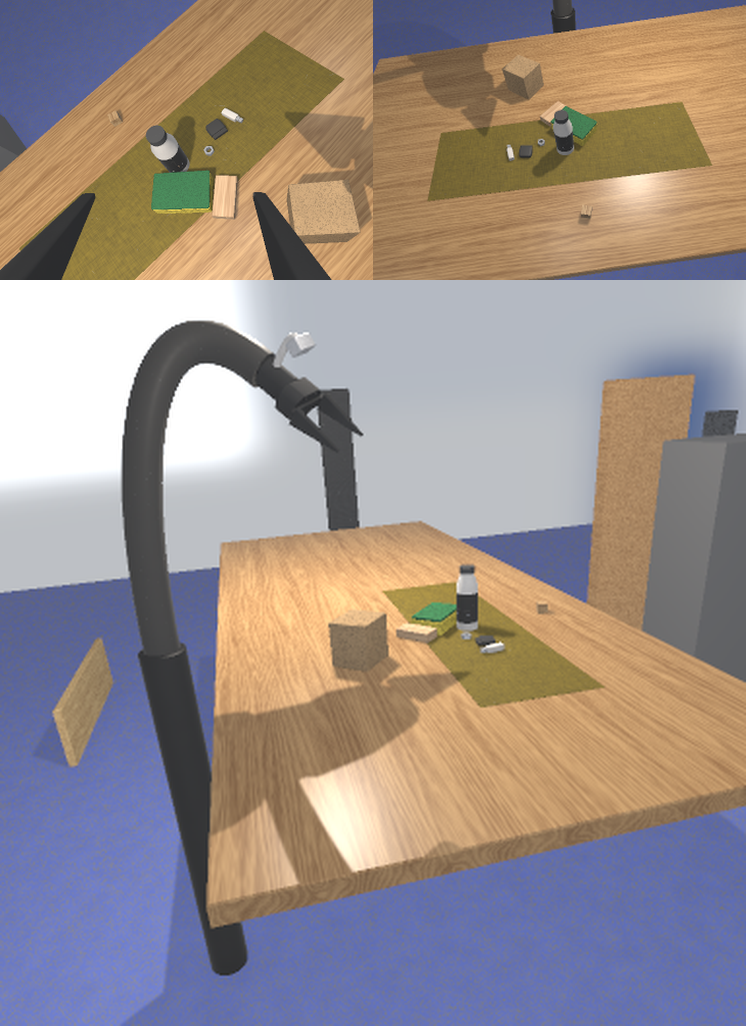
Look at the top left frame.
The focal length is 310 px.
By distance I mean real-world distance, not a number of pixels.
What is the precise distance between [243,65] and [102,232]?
0.431 m

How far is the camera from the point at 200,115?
61.5cm

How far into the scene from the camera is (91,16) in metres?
2.158

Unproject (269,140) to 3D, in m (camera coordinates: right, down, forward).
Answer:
(0.150, 0.001, 0.552)

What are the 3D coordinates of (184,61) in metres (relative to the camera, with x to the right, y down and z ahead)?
(-0.004, -0.171, 0.689)

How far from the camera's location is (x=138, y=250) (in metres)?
0.523

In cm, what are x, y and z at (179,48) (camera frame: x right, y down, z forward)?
(-1.6, -20.6, 71.1)

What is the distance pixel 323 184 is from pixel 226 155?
190mm

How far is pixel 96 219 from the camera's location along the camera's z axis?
57.1 centimetres

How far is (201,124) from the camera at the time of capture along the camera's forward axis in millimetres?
605

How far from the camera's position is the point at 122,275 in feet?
1.678

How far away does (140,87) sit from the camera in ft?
2.259

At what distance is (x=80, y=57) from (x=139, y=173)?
5.356 feet

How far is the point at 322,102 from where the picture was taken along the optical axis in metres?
0.559

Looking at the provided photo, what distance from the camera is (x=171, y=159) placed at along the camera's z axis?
50.7 cm
